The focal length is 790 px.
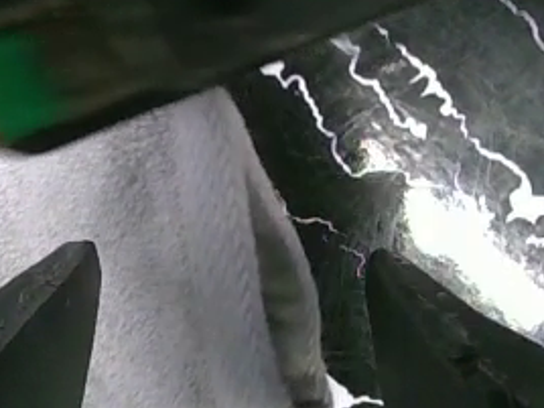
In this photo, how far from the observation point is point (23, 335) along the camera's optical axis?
10.0 cm

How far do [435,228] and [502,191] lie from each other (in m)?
0.018

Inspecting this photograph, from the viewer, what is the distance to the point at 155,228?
0.185 metres

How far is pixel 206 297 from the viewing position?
0.596ft

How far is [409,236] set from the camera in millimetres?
190

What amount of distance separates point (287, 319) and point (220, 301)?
0.016 m

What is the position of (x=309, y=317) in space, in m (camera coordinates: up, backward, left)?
(-0.027, -0.188, -0.009)

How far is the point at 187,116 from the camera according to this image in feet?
0.593

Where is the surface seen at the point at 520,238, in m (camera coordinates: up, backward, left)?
(-0.008, -0.189, -0.058)

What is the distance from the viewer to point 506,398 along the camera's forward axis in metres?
0.083

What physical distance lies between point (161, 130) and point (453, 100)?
0.226 ft

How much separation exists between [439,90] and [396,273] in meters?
0.069

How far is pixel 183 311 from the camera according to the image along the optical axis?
184 mm

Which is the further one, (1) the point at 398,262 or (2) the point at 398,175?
(2) the point at 398,175

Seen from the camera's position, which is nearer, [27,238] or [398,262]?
[398,262]

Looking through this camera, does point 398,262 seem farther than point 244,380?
No

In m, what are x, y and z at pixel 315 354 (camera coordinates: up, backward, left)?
(-0.035, -0.190, -0.010)

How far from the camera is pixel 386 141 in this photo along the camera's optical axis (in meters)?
0.188

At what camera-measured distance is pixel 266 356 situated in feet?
0.587

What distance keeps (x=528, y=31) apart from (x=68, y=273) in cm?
12.1
